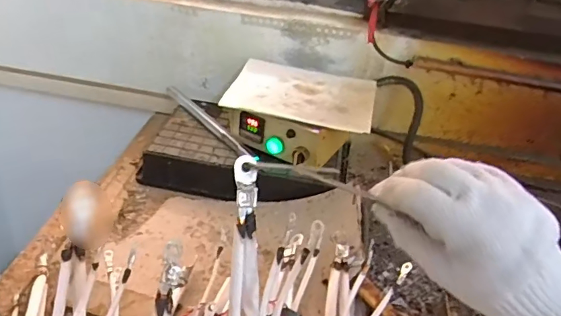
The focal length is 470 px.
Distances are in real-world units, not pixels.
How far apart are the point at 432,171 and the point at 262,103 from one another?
53.5 centimetres

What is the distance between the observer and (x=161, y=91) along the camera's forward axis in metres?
1.074

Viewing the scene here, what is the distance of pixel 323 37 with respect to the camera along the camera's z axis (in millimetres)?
912

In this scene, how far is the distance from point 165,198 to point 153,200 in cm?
2.1

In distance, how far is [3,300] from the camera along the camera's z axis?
0.615m

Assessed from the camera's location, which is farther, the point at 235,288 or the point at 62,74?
the point at 62,74

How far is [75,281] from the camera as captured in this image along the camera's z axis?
19.19 inches

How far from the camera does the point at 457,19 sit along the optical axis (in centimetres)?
92.2

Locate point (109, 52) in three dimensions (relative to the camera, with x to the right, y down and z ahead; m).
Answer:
(-0.379, -0.233, 1.041)

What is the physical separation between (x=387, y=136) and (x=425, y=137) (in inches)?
3.09

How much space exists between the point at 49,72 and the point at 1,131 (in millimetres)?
223

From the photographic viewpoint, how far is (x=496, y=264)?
26.8 cm

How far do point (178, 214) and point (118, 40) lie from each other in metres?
0.456

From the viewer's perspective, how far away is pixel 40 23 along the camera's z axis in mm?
1015

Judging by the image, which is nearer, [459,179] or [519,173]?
[459,179]

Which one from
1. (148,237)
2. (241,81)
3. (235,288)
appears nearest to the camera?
(235,288)

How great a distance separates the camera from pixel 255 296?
449mm

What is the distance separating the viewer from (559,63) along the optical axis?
2.909 feet

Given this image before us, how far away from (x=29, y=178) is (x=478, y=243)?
1273 mm

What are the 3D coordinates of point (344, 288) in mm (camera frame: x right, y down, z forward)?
(84, 170, 615)

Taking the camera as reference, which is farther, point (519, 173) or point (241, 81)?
point (519, 173)

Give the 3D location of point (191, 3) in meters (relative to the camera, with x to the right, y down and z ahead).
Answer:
(-0.177, -0.307, 0.935)

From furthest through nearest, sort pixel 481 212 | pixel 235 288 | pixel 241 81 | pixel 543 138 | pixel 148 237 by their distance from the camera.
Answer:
pixel 543 138 > pixel 241 81 > pixel 148 237 > pixel 235 288 > pixel 481 212
